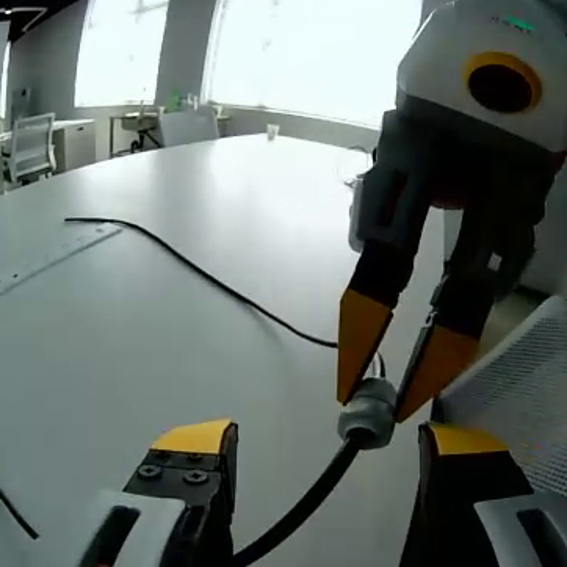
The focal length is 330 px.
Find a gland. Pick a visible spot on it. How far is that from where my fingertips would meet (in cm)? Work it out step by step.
Where the fingertips would meet: pixel (335, 433), depth ≈ 11.6 cm
Gland: pixel (368, 406), depth ≈ 12.3 cm
Forward = object depth - fingertip depth = 12.3 - 11.6 = 0.7 cm
Right of the fingertips ≈ 1.3 cm
Down from the fingertips ≈ -0.8 cm
Straight-line distance = √(forward² + right² + down²) = √(0.7² + 1.3² + (-0.8)²) = 1.7 cm
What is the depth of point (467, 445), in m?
0.088
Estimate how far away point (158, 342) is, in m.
0.325
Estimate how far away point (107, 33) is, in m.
2.735
